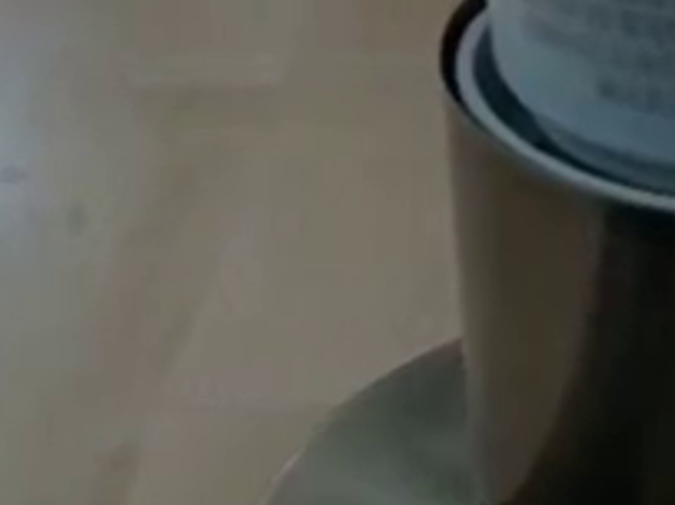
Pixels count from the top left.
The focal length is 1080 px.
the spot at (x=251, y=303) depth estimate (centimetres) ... 18
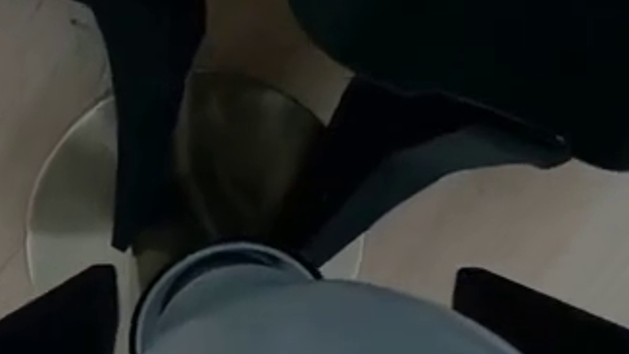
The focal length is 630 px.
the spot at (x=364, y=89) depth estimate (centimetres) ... 15
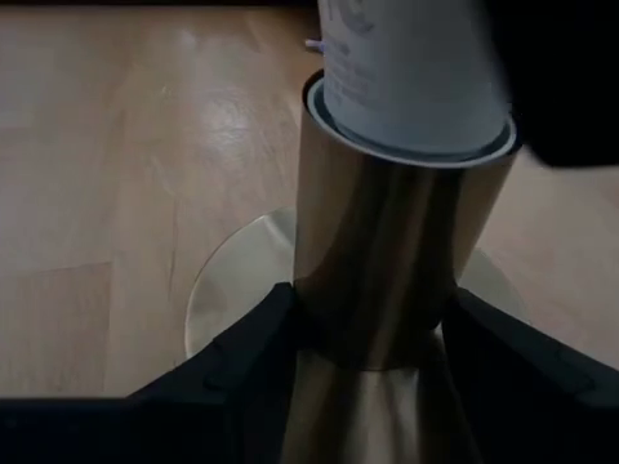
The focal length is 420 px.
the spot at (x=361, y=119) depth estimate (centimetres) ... 6
